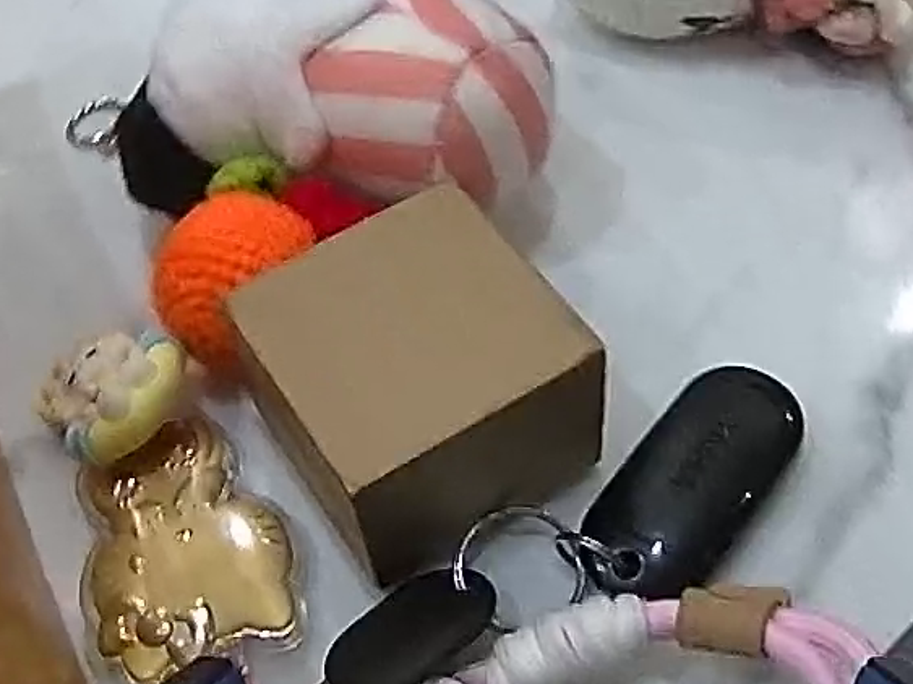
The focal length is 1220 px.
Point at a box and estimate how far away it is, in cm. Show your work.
Pixel: (428, 381)
Endpoints: (344, 232), (505, 504)
Apparent span = sqrt((505 - 344)**2 + (504 - 232)**2) = 316 px
Actual span ~ 6.6 cm
Distance from the camera = focal length * actual span / apparent span = 1220 * 6.6 / 316 = 25.5 cm
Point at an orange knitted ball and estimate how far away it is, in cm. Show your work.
Pixel: (229, 242)
Endpoints: (176, 339), (268, 196)
Apparent span = sqrt((268 - 176)**2 + (339 - 196)**2) = 170 px
Actual span ~ 3.9 cm
Distance from the camera = focal length * actual span / apparent span = 1220 * 3.9 / 170 = 28.0 cm
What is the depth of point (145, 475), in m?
0.263
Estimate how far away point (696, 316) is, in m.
0.299
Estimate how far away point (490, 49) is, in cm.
26.5
